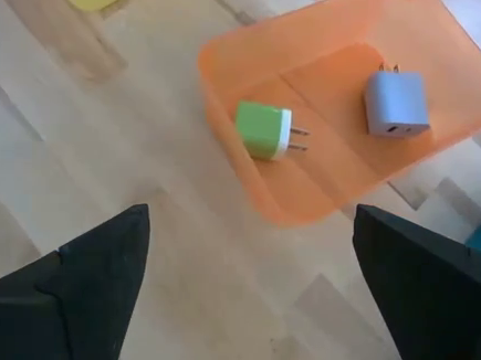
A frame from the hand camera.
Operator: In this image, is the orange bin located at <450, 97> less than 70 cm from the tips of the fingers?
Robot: Yes.
